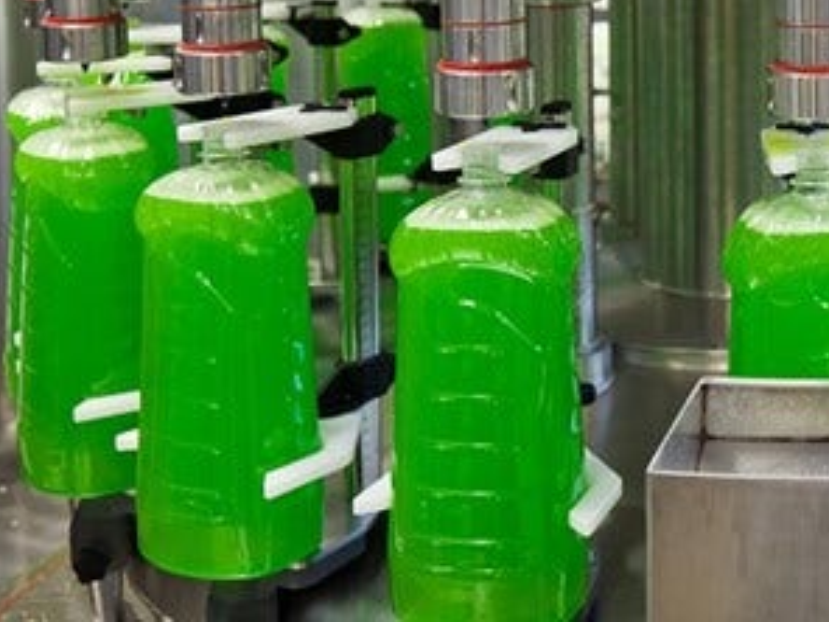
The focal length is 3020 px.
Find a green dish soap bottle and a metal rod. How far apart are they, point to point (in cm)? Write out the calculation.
Green dish soap bottle: pixel (225, 371), depth ≈ 171.5 cm
Metal rod: pixel (362, 298), depth ≈ 198.6 cm
Gap across the image ≈ 5.0 cm
Depth gap = 198.6 - 171.5 = 27.1 cm
Straight-line distance = √(gap across the image² + depth gap²) = √(5.0² + 27.1²) = 27.6 cm
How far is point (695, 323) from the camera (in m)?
2.18
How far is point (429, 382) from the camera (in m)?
1.66
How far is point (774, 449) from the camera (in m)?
1.46
